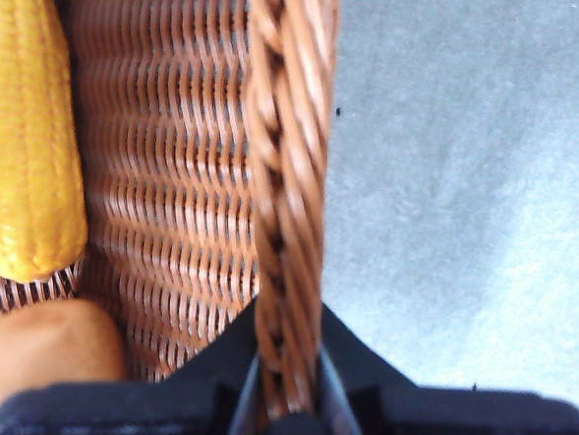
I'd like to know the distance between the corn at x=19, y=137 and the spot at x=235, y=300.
Close to 11.2 centimeters.
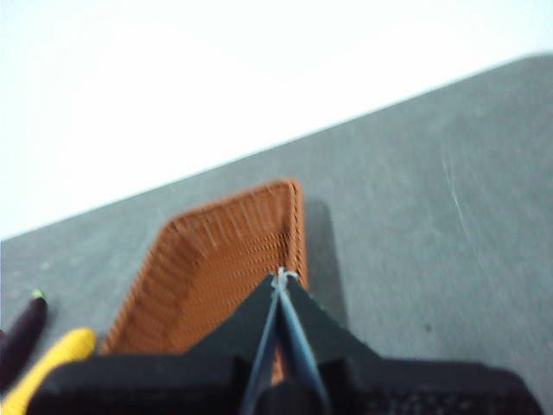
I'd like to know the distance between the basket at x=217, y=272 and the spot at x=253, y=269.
Close to 5.0 centimeters.
